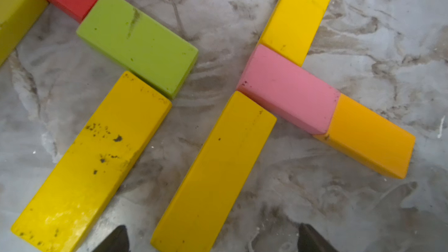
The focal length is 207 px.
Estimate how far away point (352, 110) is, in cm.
13.1
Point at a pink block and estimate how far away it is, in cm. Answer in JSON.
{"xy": [287, 89], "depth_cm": 12.5}
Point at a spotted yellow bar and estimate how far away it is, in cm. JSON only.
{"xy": [93, 165], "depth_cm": 10.5}
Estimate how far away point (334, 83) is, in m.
0.148
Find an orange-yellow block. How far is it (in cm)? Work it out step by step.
Pixel: (367, 134)
Opposite edges: (332, 117), (409, 162)
Apparent size = √((409 − 332)² + (162 − 117)²) = 89 px
True size ≈ 5.9 cm
Depth = focal length × true size ÷ apparent size = 207 × 5.9 ÷ 89 = 13.7 cm
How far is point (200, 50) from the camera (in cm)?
13.5
